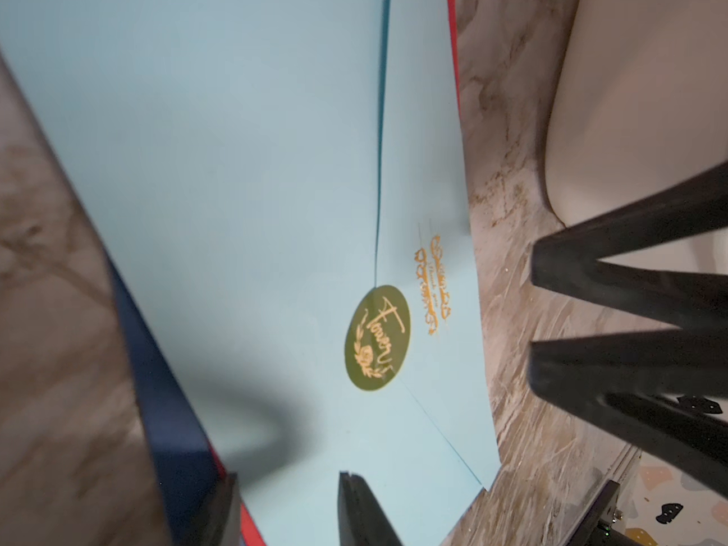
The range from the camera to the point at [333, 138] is 9.6 cm.
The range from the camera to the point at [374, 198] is 11.1 cm.
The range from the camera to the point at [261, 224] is 8.4 cm.
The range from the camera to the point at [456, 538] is 20.3 cm.
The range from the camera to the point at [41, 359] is 5.7 cm.
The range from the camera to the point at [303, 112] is 8.7 cm.
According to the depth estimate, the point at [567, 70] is 20.1 cm from the camera.
